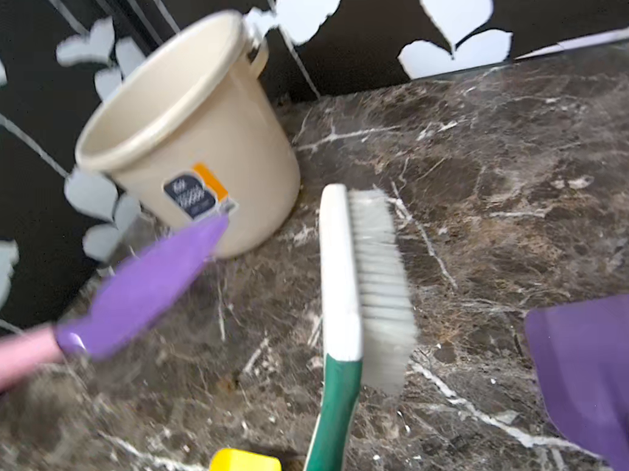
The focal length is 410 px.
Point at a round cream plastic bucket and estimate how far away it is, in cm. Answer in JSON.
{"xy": [186, 137], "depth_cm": 36.9}
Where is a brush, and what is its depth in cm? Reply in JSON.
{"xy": [361, 360], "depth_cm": 12.0}
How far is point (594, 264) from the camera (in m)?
0.291
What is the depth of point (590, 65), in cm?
39.4
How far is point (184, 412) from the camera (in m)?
0.410
